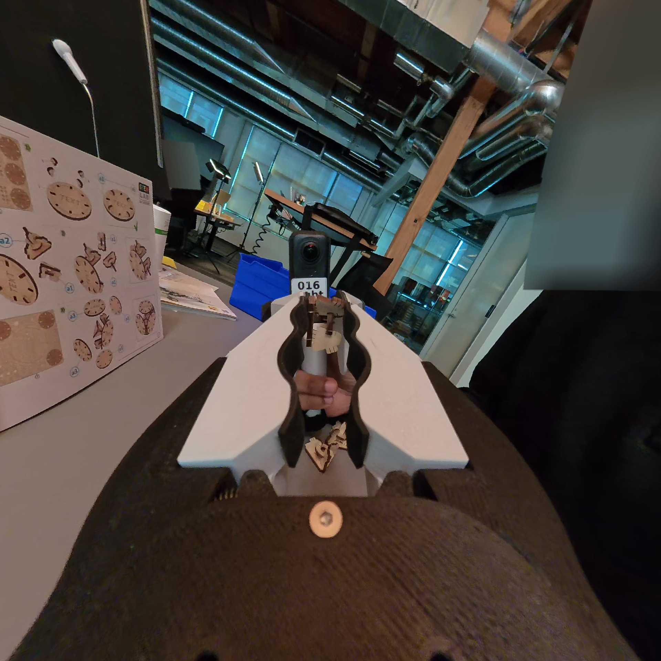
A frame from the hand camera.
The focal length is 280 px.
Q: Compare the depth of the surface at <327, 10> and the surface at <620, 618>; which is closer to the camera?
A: The surface at <620, 618>
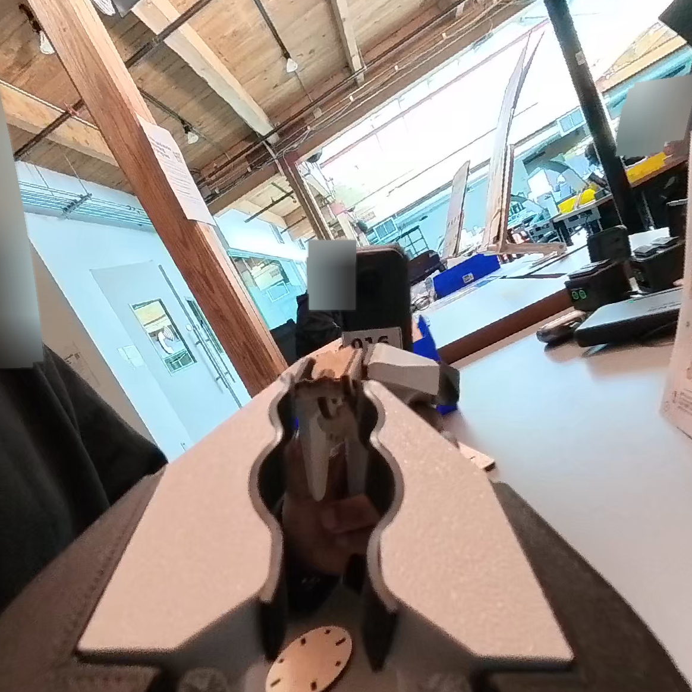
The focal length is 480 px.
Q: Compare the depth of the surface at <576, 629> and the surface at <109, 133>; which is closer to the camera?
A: The surface at <576, 629>
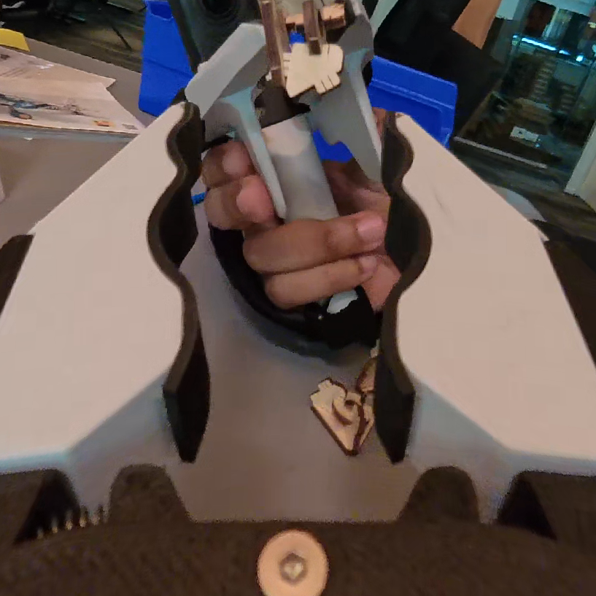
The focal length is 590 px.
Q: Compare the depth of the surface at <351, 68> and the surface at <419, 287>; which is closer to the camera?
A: The surface at <419, 287>
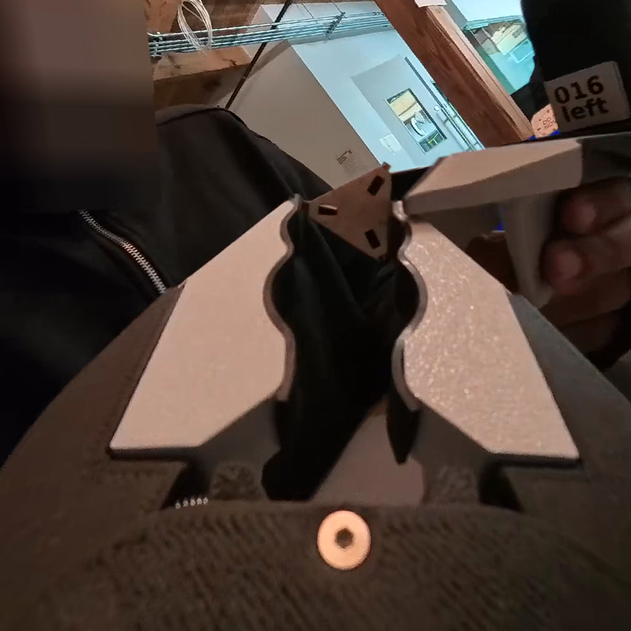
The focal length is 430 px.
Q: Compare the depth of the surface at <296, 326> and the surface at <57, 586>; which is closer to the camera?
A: The surface at <57, 586>
